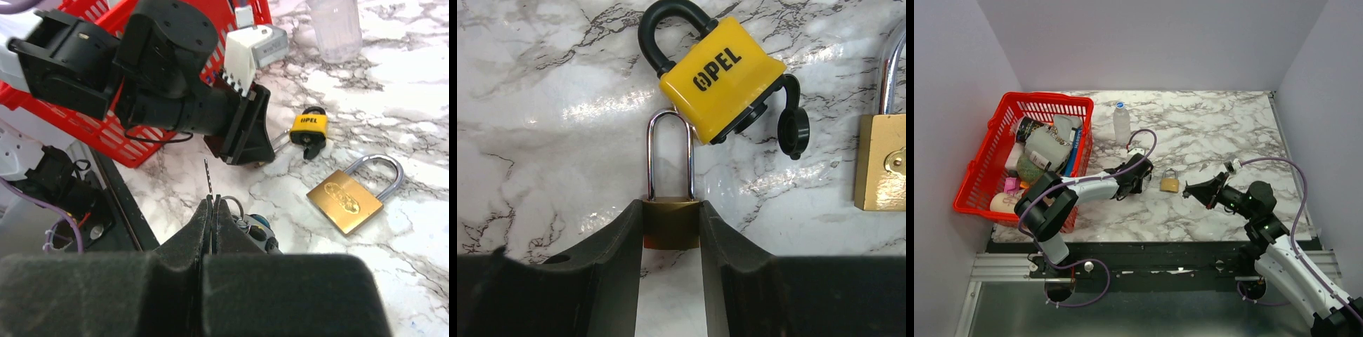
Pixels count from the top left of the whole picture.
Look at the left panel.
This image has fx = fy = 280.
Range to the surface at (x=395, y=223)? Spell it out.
twenty-eight centimetres
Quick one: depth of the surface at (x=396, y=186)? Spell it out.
twenty-nine centimetres
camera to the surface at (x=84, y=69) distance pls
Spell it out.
twenty-three centimetres
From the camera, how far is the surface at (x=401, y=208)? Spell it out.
twenty-eight centimetres
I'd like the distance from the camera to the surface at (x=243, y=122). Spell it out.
thirty-two centimetres
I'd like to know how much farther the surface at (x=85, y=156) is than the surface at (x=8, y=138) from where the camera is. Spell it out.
twenty-nine centimetres
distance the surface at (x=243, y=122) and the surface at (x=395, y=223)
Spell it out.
nineteen centimetres
